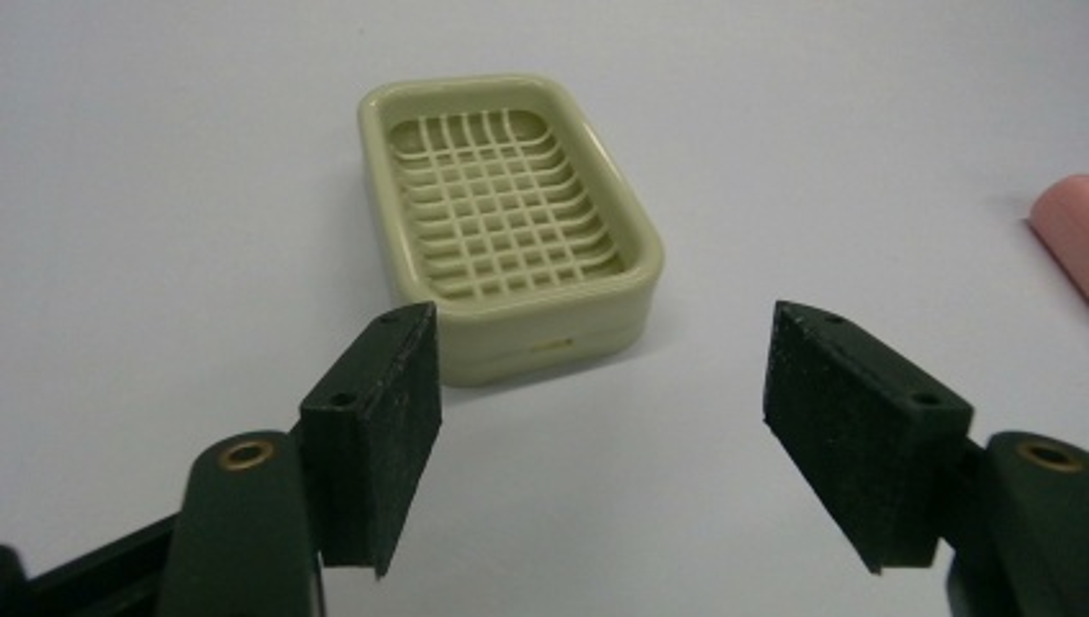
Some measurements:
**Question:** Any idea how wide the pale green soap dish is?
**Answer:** ~3.3 in

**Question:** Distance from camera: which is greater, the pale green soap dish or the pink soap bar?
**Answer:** the pink soap bar

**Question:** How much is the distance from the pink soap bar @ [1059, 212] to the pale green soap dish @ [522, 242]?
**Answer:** ~9.3 in

